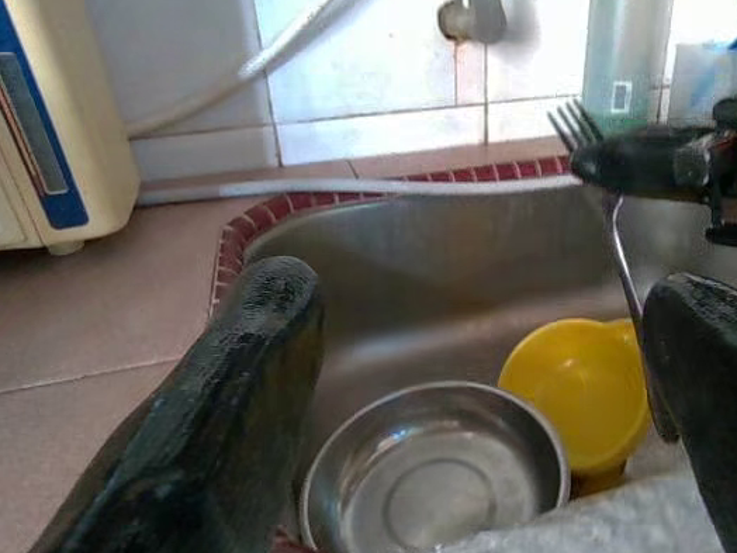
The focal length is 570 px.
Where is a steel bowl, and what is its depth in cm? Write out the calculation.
Pixel: (439, 463)
Edge pixels: (301, 500), (555, 430)
Apparent size = √((555 − 301)² + (500 − 430)²) = 263 px
Real size ≈ 16.4 cm
Distance = focal length × real size / apparent size = 570 × 16.4 / 263 = 35.5 cm
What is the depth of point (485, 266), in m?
0.501
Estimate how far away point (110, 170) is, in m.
0.322
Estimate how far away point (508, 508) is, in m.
0.354
